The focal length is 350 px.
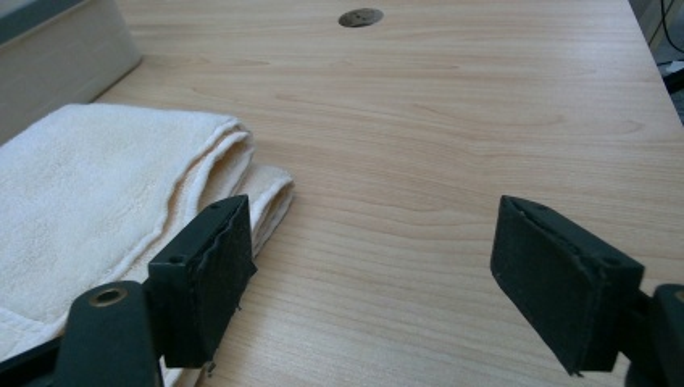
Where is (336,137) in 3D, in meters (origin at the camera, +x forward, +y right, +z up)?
(0.245, -0.004, 0.039)

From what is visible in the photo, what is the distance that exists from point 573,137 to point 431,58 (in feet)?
0.44

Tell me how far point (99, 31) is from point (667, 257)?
1.474ft

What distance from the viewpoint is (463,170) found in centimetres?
20.8

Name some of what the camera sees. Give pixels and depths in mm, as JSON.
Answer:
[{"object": "towel", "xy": [97, 186], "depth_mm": 179}]

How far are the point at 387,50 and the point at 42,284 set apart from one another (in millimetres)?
295

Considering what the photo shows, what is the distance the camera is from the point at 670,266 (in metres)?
0.15

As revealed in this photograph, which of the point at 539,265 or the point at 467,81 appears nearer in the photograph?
the point at 539,265

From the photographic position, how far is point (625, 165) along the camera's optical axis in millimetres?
193

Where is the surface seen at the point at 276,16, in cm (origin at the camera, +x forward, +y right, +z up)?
(41.7, -7.7, 21.1)

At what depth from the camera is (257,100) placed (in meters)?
0.29

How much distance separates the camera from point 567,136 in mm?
214

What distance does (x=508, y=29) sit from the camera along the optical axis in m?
0.32

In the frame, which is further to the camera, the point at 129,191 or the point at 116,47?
the point at 116,47

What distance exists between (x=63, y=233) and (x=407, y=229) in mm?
163

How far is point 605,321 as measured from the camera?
6.4 cm

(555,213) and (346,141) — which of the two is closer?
(555,213)

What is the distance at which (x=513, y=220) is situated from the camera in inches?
3.37
